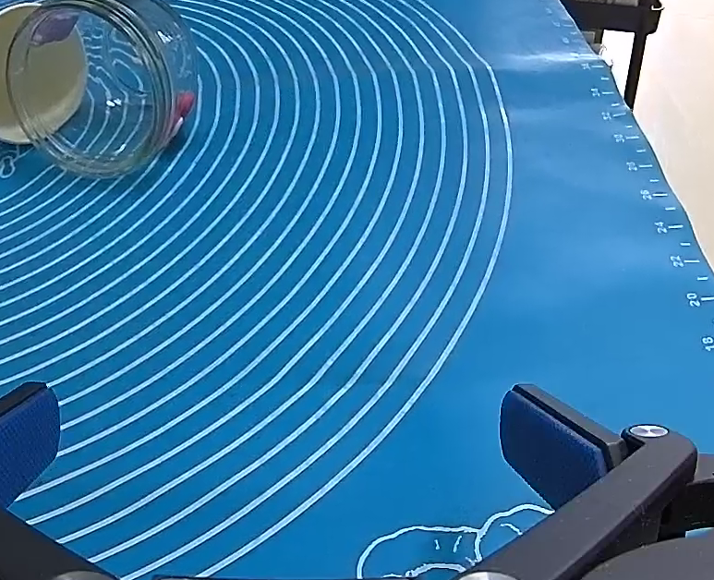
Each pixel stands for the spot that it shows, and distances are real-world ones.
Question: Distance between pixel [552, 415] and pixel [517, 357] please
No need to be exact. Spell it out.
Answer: Ten centimetres

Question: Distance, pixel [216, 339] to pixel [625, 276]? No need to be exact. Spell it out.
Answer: Fifteen centimetres

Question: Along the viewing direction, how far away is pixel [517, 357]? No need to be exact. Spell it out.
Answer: Twenty-two centimetres

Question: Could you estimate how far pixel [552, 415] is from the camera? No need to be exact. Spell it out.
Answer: Twelve centimetres

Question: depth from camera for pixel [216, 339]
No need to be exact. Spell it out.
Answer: Twenty-three centimetres

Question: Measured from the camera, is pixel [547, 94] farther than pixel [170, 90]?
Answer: Yes

